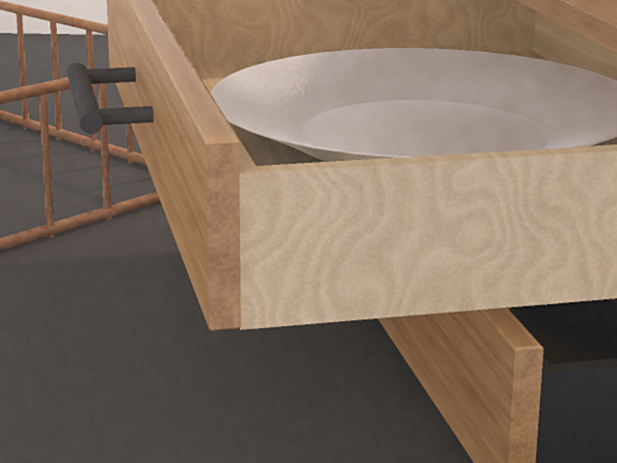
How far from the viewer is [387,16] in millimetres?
941

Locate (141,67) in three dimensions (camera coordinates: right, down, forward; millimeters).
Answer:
(-85, -84, 713)

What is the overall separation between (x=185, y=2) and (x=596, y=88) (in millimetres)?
277

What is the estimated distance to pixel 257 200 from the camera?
1.690ft

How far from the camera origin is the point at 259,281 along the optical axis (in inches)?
20.71

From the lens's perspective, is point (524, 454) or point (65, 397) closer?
point (524, 454)

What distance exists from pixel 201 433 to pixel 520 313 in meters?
0.200

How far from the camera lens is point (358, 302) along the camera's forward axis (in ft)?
1.766

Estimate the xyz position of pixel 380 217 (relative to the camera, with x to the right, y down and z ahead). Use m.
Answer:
(0.027, -0.005, 0.528)

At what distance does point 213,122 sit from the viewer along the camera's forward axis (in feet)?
1.720

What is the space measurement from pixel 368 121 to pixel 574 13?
0.150 m

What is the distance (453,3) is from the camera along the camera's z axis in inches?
37.33

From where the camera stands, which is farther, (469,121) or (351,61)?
(351,61)

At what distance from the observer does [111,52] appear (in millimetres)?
898

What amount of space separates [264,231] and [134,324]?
0.298 meters

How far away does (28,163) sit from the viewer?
1090 millimetres

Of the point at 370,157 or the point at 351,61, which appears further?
the point at 351,61
